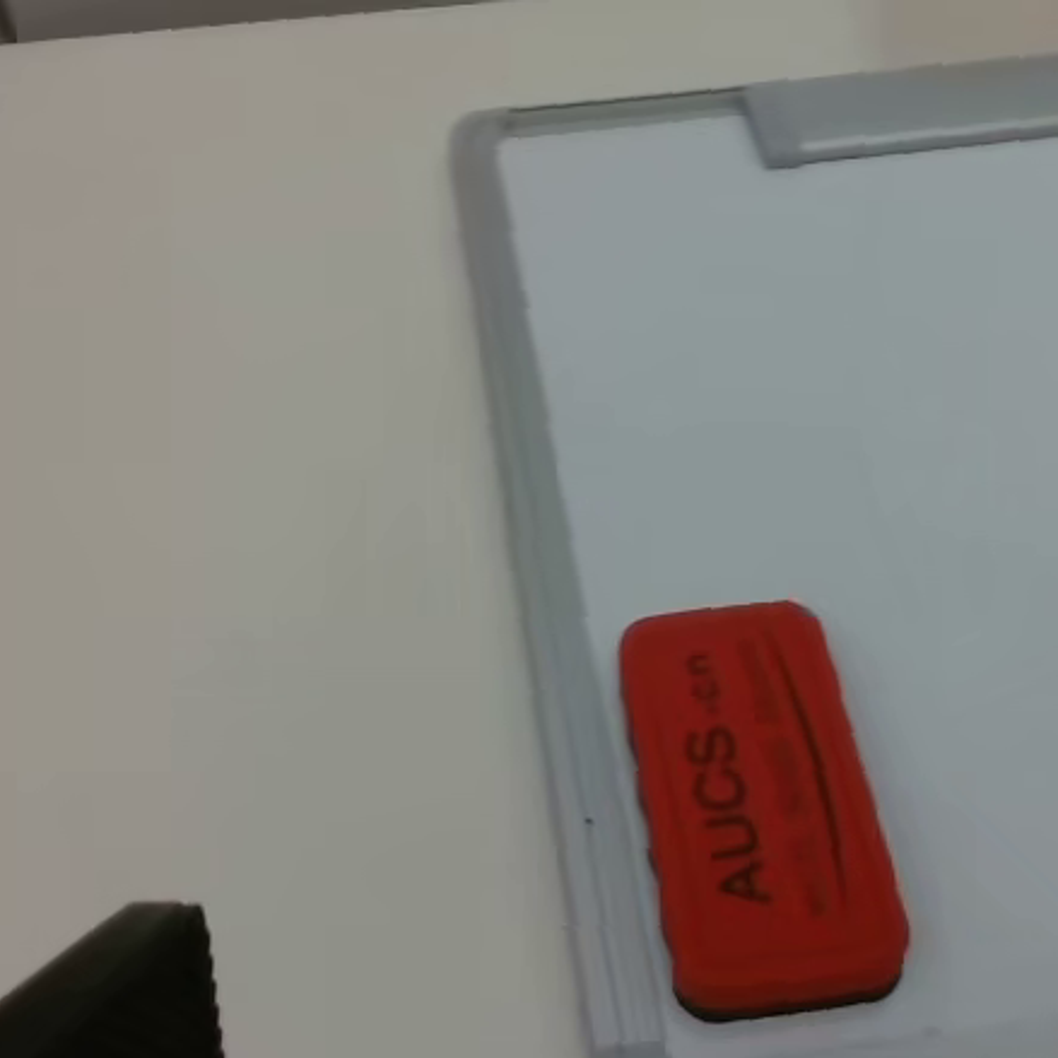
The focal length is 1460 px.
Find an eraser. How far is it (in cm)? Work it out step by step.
Location: (760, 810)
Opposite edges: (649, 829), (869, 789)
Span in the image = sqrt((869 - 649)^2 + (829 - 789)^2) = 224 px
Physical span ≈ 5.8 cm
Distance = focal length * physical span / span in the image = 1460 * 5.8 / 224 = 37.8 cm
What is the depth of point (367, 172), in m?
0.570
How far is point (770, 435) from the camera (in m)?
0.484
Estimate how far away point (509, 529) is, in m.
0.460
